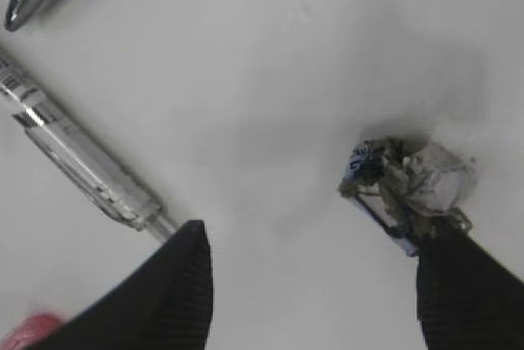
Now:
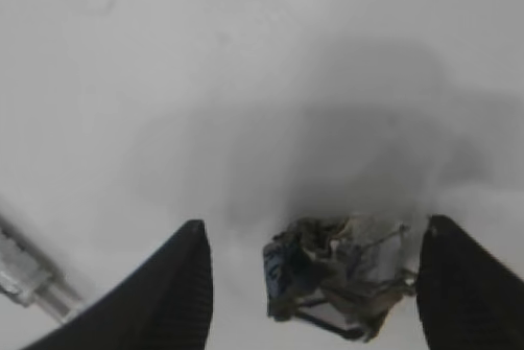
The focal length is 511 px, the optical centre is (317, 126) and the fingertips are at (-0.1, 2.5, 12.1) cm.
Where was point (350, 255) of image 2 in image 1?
[417, 175]
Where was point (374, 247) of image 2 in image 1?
[436, 174]
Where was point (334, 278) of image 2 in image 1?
[396, 184]
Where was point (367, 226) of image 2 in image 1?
[435, 155]
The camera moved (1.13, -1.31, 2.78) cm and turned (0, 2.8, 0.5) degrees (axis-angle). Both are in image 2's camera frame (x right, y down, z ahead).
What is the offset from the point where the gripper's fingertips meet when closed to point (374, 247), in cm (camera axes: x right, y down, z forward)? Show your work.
Same point in image 1: (436, 174)
Lens distortion: small
Corrected for the turn = (436, 174) rotated by (0, -2.8, -0.5) degrees = (410, 173)
Shift in y = 173 - 247 = -74 px
Pixels from centre = 173 - 126 = 47 px
Depth = (focal length × move down - pixels from centre × move ahead) / shift = (511 × (-1.31) - 47 × 2.78) / (-74) = (-669.41 - 130.66) / (-74) = -800.07 / (-74) = 10.8 cm
Right of the camera = (x - centre x) × depth / focal length = (374 - 317) × 10.8 / 511 = 1.2 cm
Down from the camera = (y - centre y) × depth / focal length = (247 - 126) × 10.8 / 511 = 2.6 cm
Offset = (right, down, depth) - fingertips = (1.2, 2.6, 10.8) - (-0.1, 2.5, 12.1) = (1.3, 0.1, -1.3) cm
Would the fingertips close on that exact spot? yes
